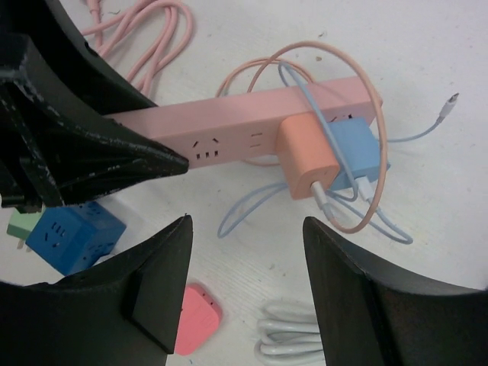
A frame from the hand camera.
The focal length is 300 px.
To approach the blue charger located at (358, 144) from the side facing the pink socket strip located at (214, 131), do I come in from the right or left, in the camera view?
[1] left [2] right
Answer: 1
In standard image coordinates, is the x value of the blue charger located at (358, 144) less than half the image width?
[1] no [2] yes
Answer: 1
